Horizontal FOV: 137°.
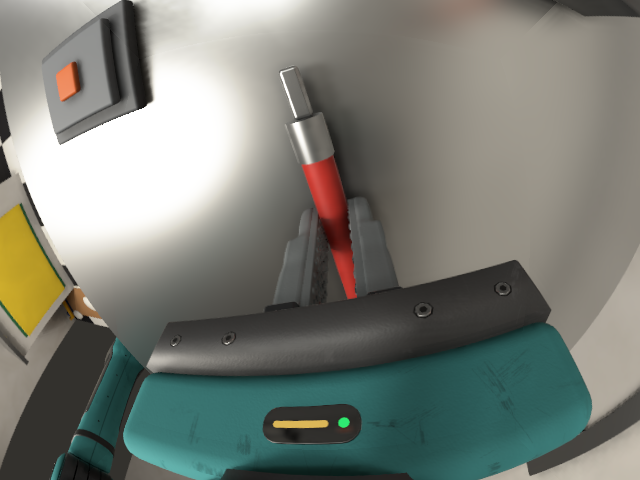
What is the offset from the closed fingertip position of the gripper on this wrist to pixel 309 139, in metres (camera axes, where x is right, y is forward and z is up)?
(-0.015, -0.041, 0.031)

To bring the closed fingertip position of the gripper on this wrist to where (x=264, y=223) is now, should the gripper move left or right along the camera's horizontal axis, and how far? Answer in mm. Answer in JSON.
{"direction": "left", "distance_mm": 44}

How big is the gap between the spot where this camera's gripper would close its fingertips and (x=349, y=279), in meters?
0.04

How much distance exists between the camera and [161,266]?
186mm

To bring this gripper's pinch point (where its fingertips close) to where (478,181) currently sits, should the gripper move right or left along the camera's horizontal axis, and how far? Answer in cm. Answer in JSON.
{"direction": "right", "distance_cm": 8.3}

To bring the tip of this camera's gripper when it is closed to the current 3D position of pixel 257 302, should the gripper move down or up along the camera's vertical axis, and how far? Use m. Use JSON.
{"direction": "down", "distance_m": 0.061}

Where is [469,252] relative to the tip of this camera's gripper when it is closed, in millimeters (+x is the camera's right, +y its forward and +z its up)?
(93, 12, -21)

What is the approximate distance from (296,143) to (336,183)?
1.08 inches

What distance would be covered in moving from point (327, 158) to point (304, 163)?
11 mm

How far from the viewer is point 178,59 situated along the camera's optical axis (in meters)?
0.10

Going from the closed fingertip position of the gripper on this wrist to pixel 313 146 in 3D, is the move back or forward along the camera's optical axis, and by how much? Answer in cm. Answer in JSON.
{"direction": "back", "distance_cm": 3.9}

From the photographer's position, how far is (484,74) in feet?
0.33

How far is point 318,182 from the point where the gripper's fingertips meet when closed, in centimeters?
3.4

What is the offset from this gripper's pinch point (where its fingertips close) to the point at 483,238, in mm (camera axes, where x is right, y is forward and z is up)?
(100, 6, -12)

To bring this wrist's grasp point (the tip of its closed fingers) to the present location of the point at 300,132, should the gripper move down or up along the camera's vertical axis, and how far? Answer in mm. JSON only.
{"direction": "up", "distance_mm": 34}

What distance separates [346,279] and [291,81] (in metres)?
0.11

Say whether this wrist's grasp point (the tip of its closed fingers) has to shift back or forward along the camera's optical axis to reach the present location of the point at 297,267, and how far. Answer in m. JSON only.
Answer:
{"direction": "back", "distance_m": 0.047}

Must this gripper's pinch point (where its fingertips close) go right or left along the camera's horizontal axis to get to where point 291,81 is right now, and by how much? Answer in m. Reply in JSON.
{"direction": "left", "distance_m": 0.022}

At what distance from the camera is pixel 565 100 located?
0.321ft

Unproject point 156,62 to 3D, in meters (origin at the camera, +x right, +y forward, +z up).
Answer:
(-0.089, 0.104, 0.097)
